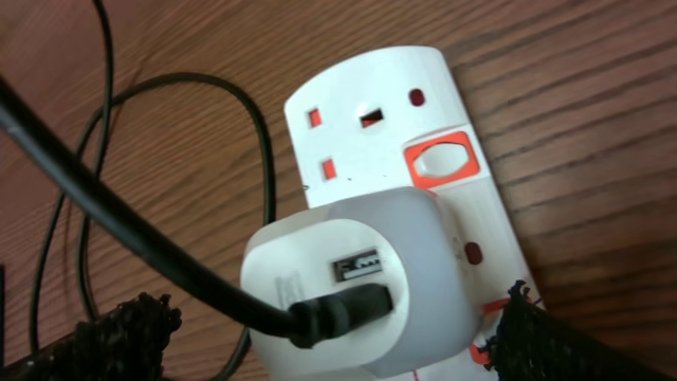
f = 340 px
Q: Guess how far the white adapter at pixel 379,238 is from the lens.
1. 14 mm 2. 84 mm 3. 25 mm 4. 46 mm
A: 2
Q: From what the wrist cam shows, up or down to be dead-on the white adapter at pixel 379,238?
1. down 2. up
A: 2
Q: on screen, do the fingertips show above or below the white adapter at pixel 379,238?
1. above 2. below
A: 2
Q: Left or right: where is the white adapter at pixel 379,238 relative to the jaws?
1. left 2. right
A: 2
